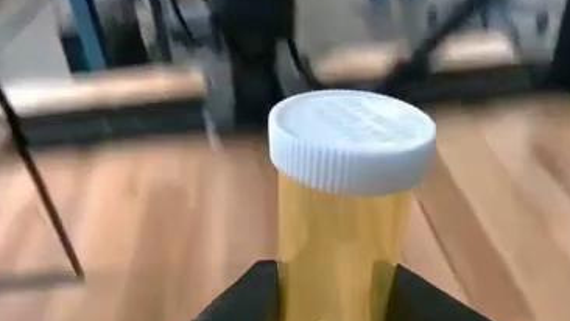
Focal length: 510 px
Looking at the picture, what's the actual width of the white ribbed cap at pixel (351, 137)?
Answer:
I'd estimate 1.0 in.
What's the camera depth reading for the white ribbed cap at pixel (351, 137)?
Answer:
It's roughly 3.0 in from the lens.
